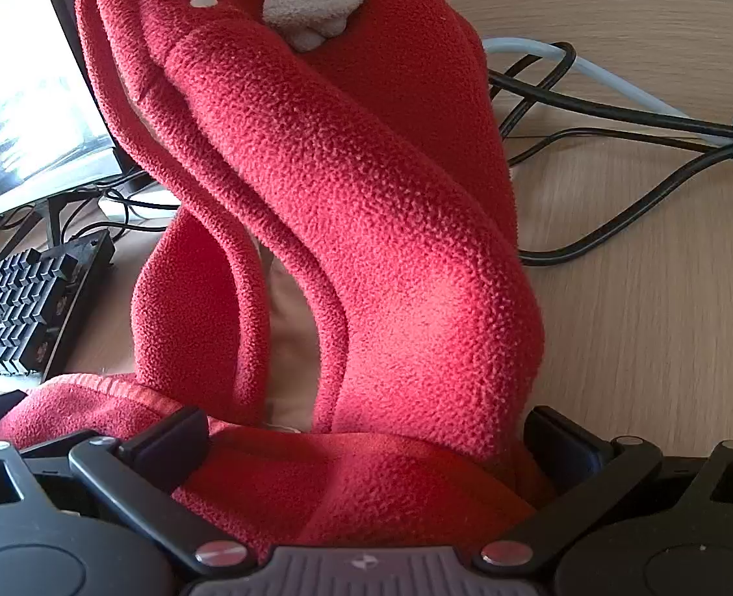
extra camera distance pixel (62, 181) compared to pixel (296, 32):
14 centimetres.
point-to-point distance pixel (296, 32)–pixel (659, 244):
16 centimetres.
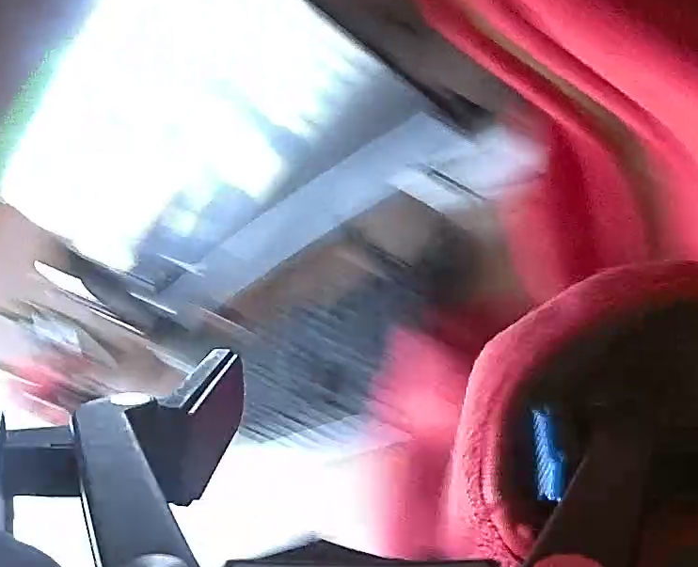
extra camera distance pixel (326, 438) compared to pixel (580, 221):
21 centimetres.
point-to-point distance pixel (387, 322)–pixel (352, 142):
12 centimetres.
